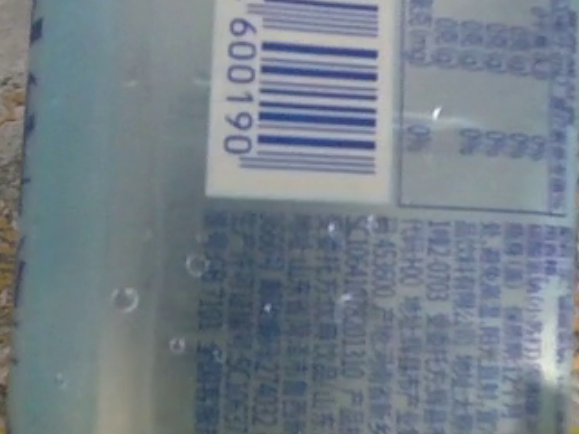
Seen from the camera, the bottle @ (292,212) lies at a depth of 0.057 m.
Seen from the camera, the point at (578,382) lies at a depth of 0.122 m.
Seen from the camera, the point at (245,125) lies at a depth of 0.056 m.
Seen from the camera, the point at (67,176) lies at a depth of 0.056 m.
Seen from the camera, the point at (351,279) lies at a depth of 0.057 m.
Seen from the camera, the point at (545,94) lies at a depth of 0.062 m.
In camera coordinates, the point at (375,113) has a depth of 0.058 m.
